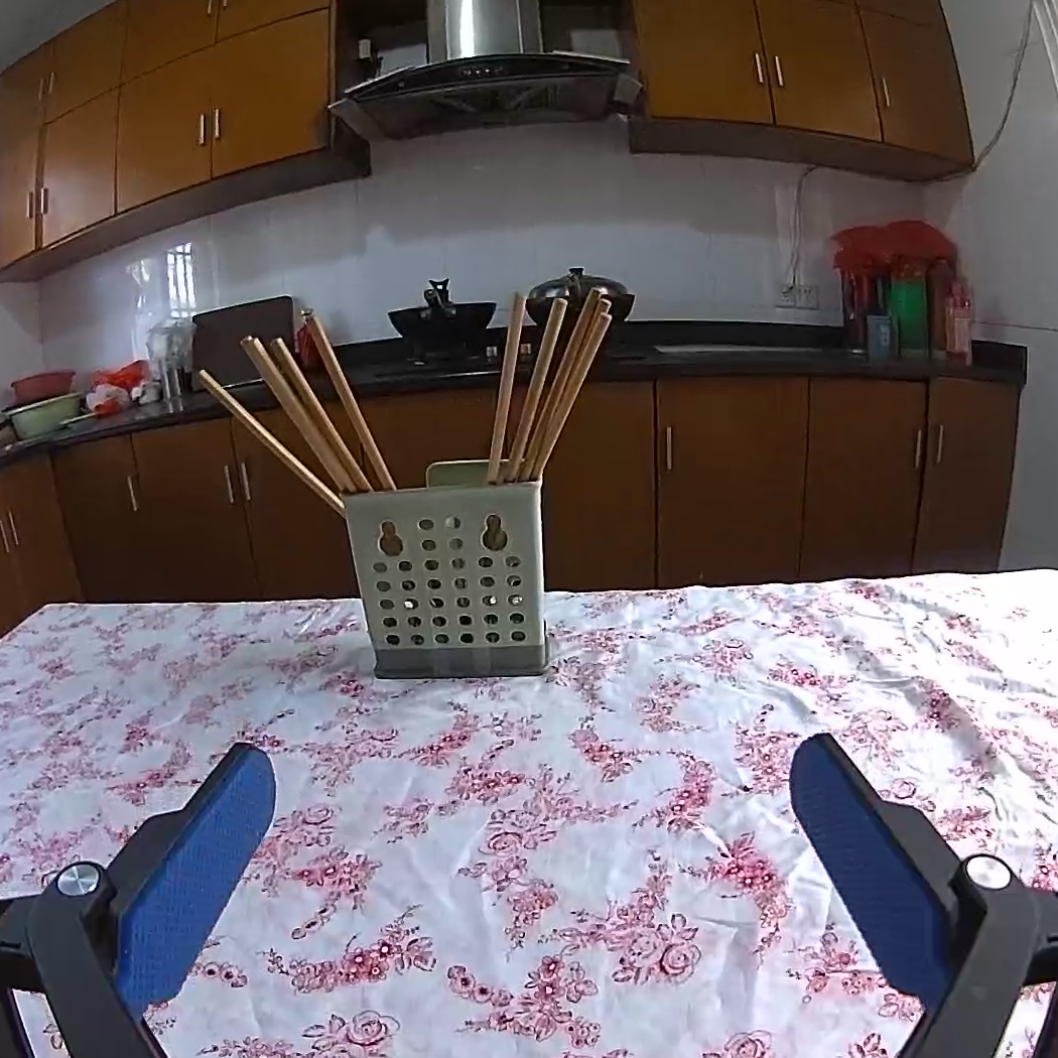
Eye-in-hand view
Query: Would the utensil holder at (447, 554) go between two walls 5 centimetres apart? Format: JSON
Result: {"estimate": false}
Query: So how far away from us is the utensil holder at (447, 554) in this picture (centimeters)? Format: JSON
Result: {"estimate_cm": 40.5}
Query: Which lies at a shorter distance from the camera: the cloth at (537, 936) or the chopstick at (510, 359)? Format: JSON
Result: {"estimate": "cloth"}
